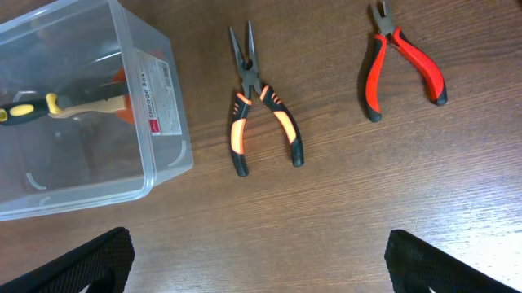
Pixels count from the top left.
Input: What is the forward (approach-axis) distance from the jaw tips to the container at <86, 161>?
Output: 9.8 inches
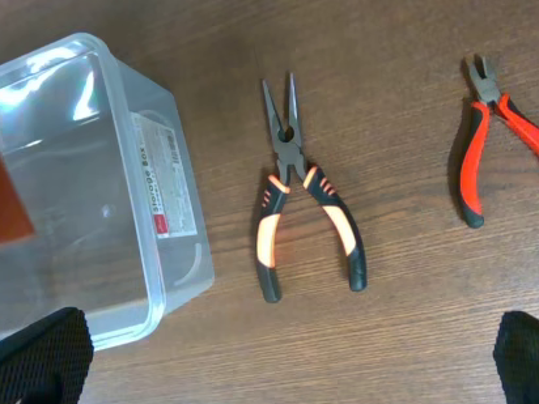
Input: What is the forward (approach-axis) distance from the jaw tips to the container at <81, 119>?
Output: 11.0 inches
